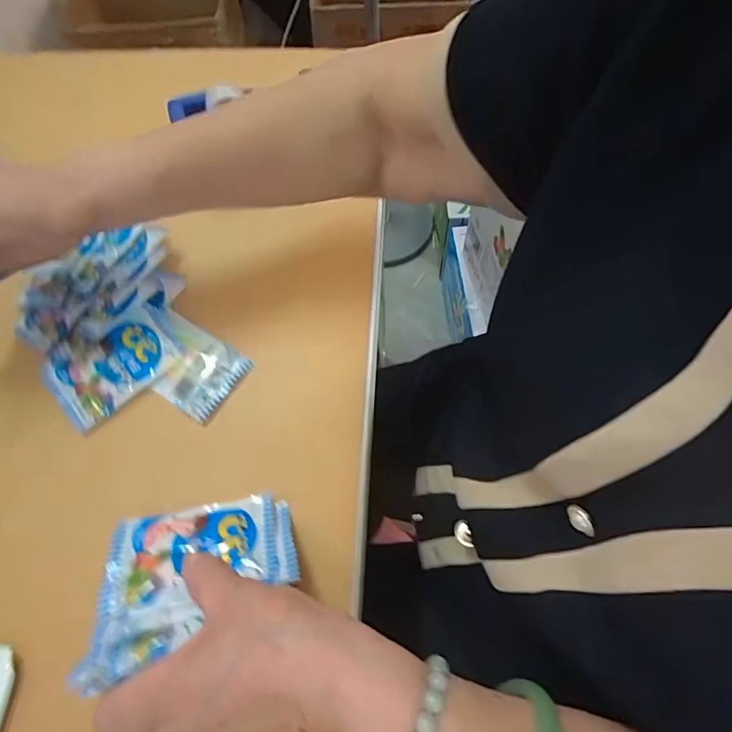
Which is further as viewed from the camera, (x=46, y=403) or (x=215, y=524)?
(x=46, y=403)

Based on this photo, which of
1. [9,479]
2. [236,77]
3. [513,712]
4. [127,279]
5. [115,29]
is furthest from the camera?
[115,29]

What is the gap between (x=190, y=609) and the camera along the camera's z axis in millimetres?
268

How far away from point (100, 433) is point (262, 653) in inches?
9.22

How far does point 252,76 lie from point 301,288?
0.371m

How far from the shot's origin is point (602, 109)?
19.1 cm

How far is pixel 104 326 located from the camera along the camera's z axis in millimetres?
390

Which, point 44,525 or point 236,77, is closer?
point 44,525

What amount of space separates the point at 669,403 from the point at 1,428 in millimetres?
458

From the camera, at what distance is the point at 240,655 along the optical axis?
22.2 cm

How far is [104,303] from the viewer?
1.315 feet

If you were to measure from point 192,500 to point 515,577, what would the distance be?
0.229 meters

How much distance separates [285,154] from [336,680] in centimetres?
32.5

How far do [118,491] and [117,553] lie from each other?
5.9cm

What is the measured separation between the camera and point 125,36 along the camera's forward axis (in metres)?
1.083

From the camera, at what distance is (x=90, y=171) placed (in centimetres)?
31.7

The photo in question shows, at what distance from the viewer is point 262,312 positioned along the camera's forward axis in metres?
0.433

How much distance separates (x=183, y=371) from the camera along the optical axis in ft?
1.265

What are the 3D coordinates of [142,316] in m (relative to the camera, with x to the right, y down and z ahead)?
(-0.192, -0.043, 0.398)

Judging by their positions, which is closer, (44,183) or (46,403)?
(44,183)

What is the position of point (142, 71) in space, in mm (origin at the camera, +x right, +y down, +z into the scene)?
(-293, -387, 611)

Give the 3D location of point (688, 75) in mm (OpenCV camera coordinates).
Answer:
(119, -107, 171)

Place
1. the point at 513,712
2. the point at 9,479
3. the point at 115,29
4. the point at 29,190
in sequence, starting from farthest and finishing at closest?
the point at 115,29, the point at 9,479, the point at 29,190, the point at 513,712
